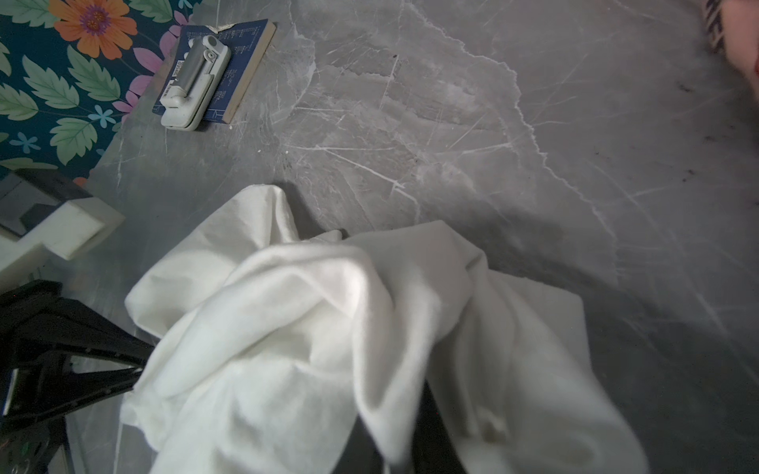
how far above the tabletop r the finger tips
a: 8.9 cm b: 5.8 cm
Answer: b
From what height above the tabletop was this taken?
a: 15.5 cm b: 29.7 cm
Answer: a
